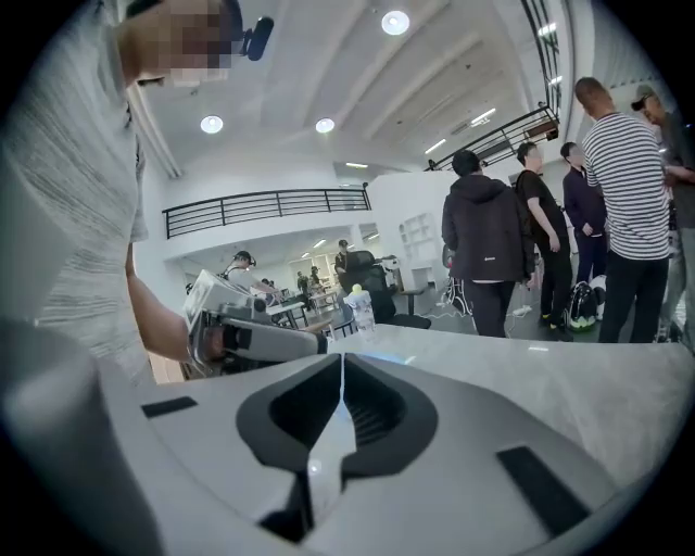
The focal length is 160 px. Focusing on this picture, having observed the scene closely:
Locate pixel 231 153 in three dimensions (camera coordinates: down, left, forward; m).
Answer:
(-3.337, 3.185, 3.403)

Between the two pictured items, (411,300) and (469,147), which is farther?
(469,147)

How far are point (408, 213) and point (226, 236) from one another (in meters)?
4.599

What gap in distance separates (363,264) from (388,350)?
3.742 ft

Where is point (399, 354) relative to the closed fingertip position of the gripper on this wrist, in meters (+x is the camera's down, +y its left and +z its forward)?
(0.217, -0.182, 0.386)

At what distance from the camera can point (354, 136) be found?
17.033 ft

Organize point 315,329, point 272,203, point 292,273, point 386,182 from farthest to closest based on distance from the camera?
point 292,273 → point 386,182 → point 272,203 → point 315,329

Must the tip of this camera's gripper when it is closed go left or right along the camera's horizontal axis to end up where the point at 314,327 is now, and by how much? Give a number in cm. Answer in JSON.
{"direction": "left", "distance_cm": 22.6}

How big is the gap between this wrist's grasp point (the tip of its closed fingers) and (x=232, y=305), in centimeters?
13.8

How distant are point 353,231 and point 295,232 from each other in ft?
5.882

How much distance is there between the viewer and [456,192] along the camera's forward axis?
0.880 m

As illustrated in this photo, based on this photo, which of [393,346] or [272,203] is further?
[272,203]

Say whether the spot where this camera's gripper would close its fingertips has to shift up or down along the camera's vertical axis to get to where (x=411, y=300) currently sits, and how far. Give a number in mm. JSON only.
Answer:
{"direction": "down", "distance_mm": 205}

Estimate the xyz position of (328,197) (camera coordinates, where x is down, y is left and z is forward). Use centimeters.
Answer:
(-235.5, 53.9, 479.0)

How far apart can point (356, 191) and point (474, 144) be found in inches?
159.50

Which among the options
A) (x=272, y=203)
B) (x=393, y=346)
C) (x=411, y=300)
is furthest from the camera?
(x=272, y=203)

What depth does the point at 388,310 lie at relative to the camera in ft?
5.282

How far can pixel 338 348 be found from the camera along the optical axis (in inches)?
25.69

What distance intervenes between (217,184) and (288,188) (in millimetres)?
1912

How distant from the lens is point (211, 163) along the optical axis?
10.337 feet

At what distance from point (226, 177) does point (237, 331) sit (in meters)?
5.128

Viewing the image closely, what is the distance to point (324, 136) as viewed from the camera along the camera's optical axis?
4.681 meters

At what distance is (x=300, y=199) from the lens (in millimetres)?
4328

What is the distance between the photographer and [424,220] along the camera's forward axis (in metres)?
3.726

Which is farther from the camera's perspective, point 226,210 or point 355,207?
point 355,207

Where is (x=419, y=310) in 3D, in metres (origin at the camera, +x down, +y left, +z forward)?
(0.659, -1.308, 2.714)

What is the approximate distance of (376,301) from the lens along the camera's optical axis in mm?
1583
